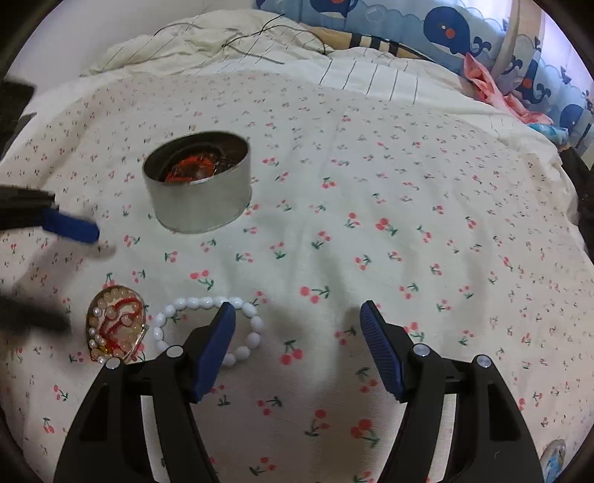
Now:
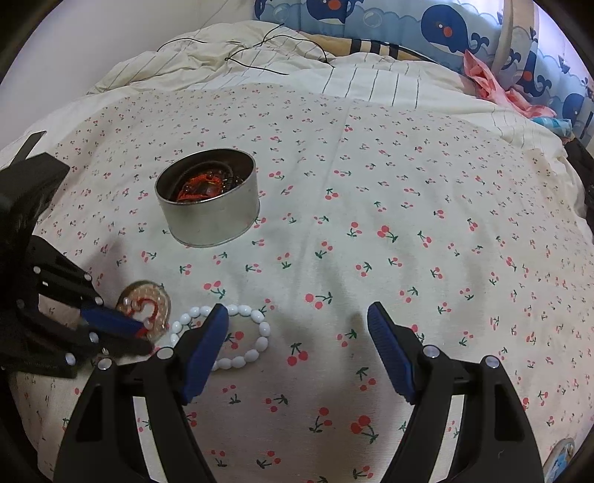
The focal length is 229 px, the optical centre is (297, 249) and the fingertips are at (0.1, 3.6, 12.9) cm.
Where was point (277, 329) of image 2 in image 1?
[270, 324]
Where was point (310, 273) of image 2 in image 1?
[306, 264]
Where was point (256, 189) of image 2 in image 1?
[249, 174]
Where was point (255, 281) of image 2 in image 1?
[246, 272]
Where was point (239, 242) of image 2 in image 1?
[229, 229]
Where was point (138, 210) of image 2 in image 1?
[123, 192]
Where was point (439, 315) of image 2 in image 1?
[439, 313]
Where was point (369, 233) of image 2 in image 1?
[368, 225]
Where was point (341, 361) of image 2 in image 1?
[339, 360]
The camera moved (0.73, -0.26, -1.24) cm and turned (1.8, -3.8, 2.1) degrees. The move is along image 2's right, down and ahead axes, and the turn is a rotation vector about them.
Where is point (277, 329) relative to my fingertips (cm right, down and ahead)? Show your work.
Same point in image 1: (270, 324)
Lens distortion: small
Corrected for the turn = (270, 324) rotated by (-1.8, 3.8, -2.1) degrees = (288, 332)
Disparity in x = 288 - 277 = 11 px
Pixels from centre = 288 - 297 = -9 px
Depth = (focal length * move right - pixels from centre * move ahead) / disparity = (229 * 0.73 - (-9) * (-1.24)) / 11 = (167.17 - 11.16) / 11 = 156.01 / 11 = 14.2 cm
Right of the camera ≈ -1.3 cm
Down from the camera ≈ 5.1 cm
Offset = (right, down, depth) - fingertips = (-1.3, 5.1, 14.2) - (0.1, 3.6, 12.9) = (-1.4, 1.5, 1.3) cm
If I closed now, would that point be between the fingertips? maybe
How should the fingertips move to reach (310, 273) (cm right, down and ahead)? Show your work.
Same point in image 1: (306, 264)
Lens distortion: small
Corrected for the turn = (306, 264) rotated by (-1.8, 3.8, -2.1) degrees = (322, 271)
Disparity in x = 322 - 310 = 12 px
Pixels from centre = 322 - 297 = 25 px
Depth = (focal length * move right - pixels from centre * move ahead) / disparity = (229 * 0.73 - 25 * (-1.24)) / 12 = (167.17 - (-31)) / 12 = 198.17 / 12 = 16.5 cm
Right of the camera = (x - centre x) * depth / focal length = (310 - 297) * 16.5 / 229 = 0.9 cm
Down from the camera = (y - centre y) * depth / focal length = (273 - 249) * 16.5 / 229 = 1.7 cm
Offset = (right, down, depth) - fingertips = (0.9, 1.7, 16.5) - (0.1, 3.6, 12.9) = (0.8, -1.9, 3.6) cm
If I closed now, would that point be between the fingertips? no
